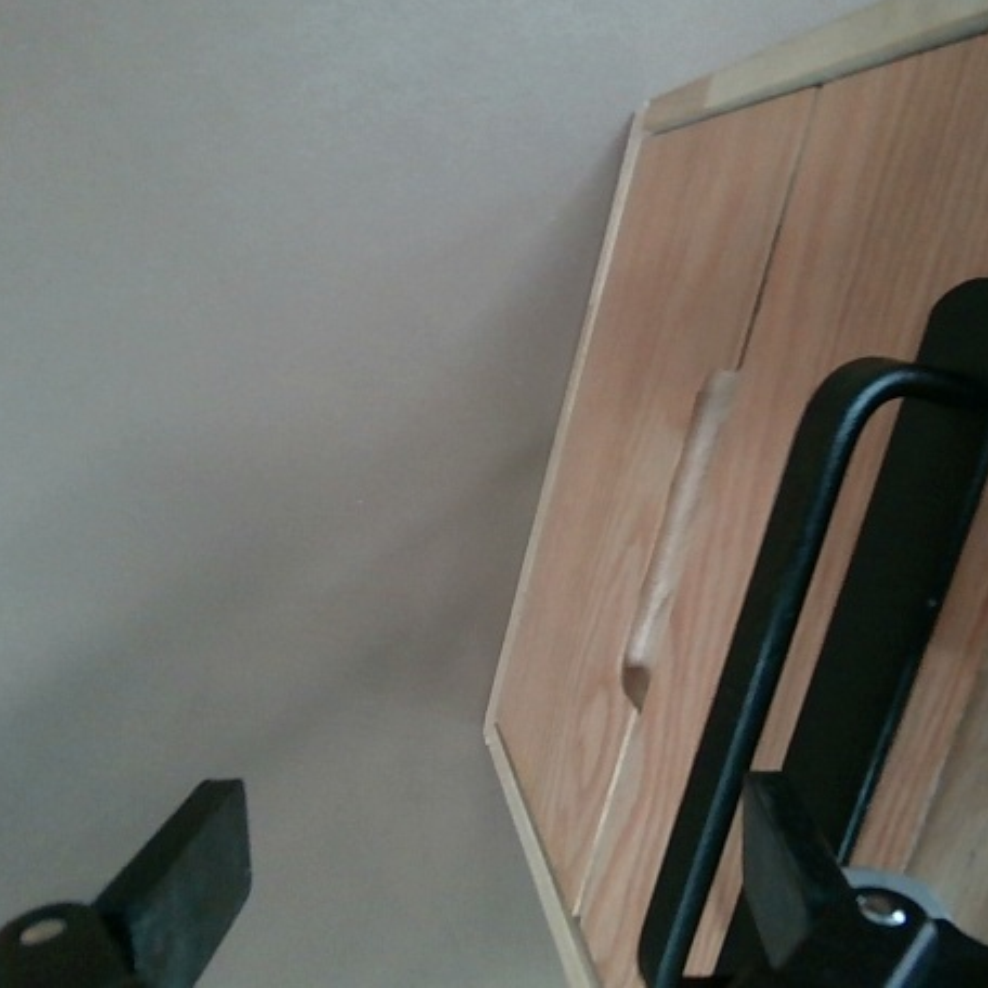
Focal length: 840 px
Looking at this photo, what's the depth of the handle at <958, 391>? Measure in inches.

6.6 inches

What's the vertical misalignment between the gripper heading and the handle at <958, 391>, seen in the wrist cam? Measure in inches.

up 2.7 inches

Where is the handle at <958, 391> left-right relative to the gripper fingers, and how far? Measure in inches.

right 3.7 inches

